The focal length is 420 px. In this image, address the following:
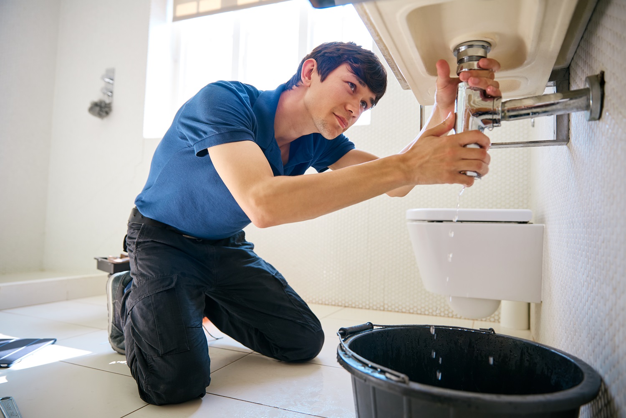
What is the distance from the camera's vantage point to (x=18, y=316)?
1876 millimetres

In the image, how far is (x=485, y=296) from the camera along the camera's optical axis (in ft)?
4.63

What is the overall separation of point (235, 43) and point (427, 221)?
6.60 ft

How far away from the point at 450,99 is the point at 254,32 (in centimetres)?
219

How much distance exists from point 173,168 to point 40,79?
258cm

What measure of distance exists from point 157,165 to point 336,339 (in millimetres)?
906

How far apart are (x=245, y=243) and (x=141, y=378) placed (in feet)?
1.87

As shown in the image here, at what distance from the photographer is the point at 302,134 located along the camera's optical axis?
1.28 metres

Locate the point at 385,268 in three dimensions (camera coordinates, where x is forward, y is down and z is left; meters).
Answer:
(2.13, 0.30, -0.37)

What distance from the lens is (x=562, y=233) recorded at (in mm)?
961

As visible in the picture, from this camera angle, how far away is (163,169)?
3.87 ft

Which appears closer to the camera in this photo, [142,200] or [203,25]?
[142,200]

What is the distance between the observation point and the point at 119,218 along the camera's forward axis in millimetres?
2807

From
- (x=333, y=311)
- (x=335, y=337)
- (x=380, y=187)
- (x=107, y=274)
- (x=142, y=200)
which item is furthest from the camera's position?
(x=107, y=274)

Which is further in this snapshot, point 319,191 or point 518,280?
point 518,280

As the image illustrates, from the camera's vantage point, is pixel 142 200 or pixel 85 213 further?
pixel 85 213

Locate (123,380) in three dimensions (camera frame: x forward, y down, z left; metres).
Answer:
(1.15, 0.47, 0.52)

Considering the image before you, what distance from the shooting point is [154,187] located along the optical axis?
122 centimetres

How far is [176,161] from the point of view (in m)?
1.15

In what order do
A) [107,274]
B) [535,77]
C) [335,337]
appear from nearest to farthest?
[535,77] < [335,337] < [107,274]

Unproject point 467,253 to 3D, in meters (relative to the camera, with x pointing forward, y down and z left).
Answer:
(1.38, 0.15, -0.51)

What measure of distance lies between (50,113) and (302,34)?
1988mm

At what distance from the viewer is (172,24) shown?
297 centimetres
